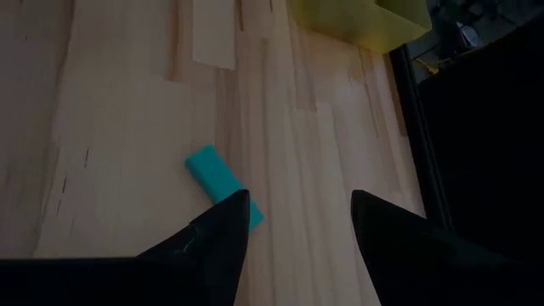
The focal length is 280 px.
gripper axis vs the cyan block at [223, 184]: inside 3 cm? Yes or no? No
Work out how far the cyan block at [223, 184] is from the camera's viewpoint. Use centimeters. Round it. Approx. 22 cm
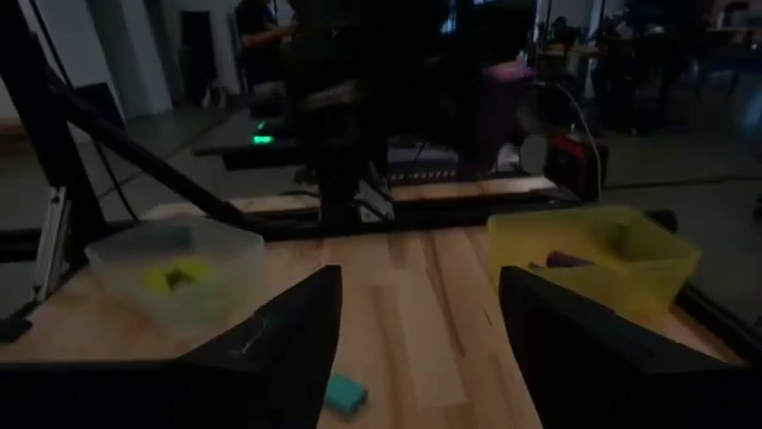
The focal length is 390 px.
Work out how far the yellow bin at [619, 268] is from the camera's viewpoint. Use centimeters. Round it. Approx. 37 cm
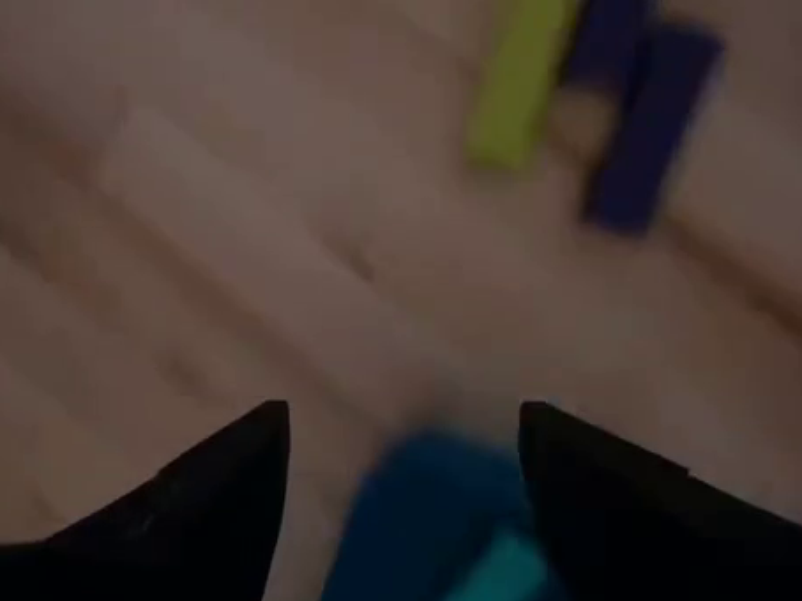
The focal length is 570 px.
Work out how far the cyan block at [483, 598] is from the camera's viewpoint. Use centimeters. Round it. Approx. 23 cm
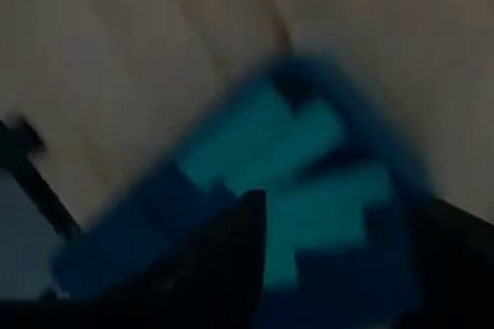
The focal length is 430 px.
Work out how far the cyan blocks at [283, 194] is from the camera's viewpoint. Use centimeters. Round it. Approx. 22 cm
